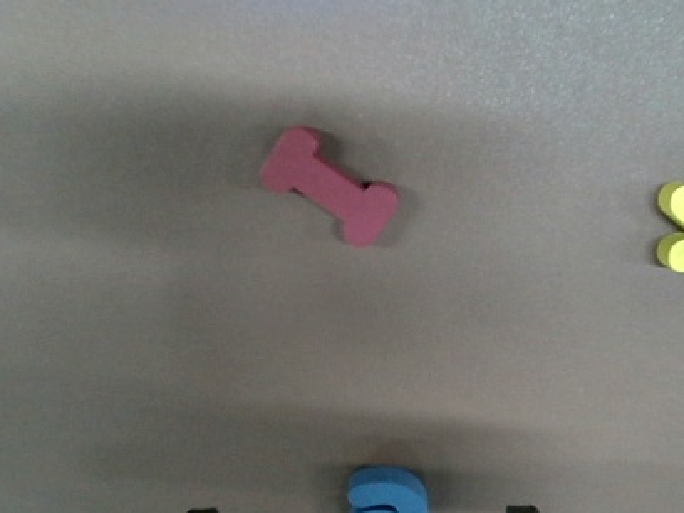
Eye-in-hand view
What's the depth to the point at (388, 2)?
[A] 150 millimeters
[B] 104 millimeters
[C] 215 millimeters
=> A
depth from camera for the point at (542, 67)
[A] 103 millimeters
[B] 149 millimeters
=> B
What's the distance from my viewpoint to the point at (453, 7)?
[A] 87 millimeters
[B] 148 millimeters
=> B
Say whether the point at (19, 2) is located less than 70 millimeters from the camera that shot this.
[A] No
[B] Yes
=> A
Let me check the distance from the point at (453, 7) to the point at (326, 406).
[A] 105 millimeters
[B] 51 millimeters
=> A
